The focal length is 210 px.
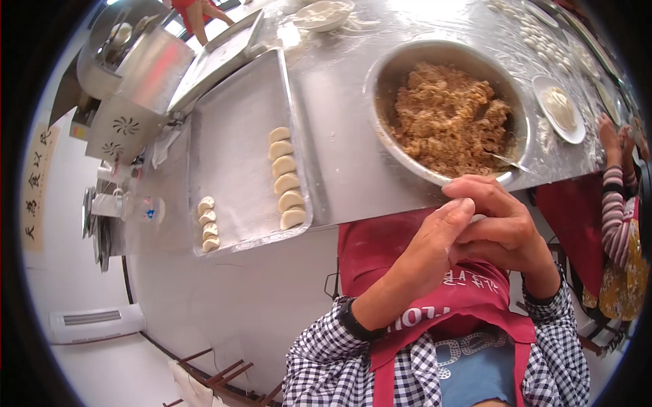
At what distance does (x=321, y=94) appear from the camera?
398 millimetres

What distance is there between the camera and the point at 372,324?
0.205 metres

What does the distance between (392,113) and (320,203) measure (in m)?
0.222

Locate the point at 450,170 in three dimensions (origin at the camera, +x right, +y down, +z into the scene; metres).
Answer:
(0.168, -0.062, 0.275)

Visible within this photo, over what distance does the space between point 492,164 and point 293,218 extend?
0.358m

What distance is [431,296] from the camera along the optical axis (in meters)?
0.256

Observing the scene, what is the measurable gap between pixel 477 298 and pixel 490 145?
241 mm

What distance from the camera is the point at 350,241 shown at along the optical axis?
1.393 ft

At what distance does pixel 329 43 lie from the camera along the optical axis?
0.404 metres

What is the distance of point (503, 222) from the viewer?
0.476 ft

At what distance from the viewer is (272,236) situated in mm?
342

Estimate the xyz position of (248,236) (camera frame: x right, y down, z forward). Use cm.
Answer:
(-19.0, 5.3, 40.8)

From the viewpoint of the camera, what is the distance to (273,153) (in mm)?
382

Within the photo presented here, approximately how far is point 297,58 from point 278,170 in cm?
31.6

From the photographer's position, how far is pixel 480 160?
0.271 m

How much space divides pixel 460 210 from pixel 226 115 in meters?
0.570

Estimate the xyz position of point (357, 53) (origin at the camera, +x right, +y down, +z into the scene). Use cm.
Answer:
(4.4, -36.9, 38.1)
